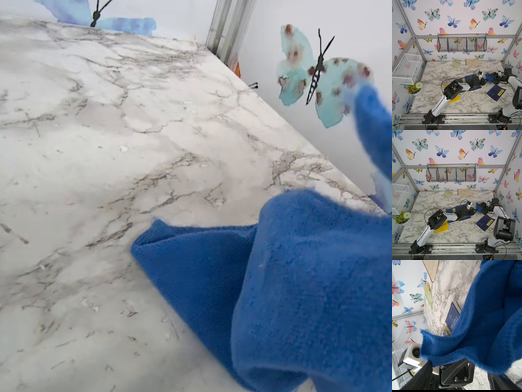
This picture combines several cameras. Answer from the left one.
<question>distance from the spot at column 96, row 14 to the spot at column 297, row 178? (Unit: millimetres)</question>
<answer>Approx. 275 mm</answer>
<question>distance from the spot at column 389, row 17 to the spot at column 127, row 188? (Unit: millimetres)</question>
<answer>Approx. 345 mm</answer>
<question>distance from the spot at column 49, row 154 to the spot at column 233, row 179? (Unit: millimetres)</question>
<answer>Approx. 125 mm</answer>
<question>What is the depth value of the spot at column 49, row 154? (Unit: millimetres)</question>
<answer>Approx. 251 mm</answer>
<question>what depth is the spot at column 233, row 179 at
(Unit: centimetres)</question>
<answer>Approx. 29.5 cm</answer>
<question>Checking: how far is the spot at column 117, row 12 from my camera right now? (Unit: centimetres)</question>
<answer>Approx. 44.6 cm</answer>
